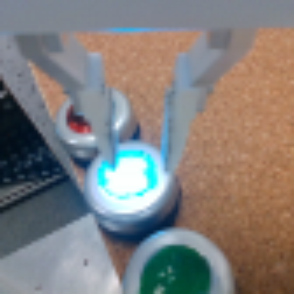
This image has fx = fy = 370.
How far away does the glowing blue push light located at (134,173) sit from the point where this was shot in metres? 0.252
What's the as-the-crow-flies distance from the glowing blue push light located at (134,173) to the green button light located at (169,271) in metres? 0.071
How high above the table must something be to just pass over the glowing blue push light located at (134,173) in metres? 0.045
